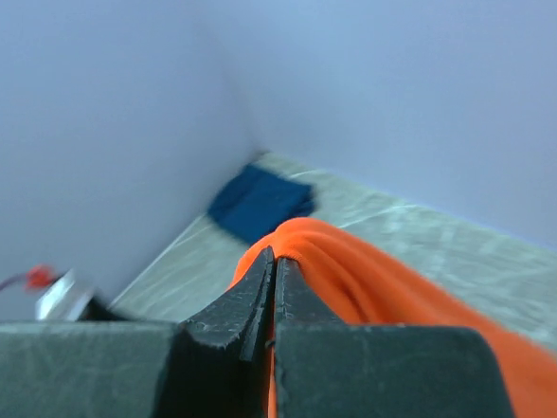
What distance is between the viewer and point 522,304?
57.9 cm

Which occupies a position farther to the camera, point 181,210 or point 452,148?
point 181,210

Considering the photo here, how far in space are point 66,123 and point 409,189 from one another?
0.686 metres

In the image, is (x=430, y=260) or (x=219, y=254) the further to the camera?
(x=219, y=254)

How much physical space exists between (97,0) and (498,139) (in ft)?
2.392

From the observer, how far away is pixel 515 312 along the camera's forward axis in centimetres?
57.5

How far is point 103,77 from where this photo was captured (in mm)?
732

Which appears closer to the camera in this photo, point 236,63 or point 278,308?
point 278,308

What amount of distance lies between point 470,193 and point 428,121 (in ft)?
0.526

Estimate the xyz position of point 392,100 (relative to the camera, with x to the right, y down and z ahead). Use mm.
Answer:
(198, -187, 637)

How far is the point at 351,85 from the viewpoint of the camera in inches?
26.66

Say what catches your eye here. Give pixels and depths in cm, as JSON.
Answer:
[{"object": "orange shirt", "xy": [359, 269], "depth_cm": 14.8}]

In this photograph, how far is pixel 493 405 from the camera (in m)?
0.029

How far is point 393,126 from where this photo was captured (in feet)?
2.221

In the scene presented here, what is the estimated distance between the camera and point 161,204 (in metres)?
0.918

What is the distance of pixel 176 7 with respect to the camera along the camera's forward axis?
789 millimetres

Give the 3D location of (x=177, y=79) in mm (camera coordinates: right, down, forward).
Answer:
(-227, -292, 845)

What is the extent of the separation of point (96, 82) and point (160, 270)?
16.79 inches
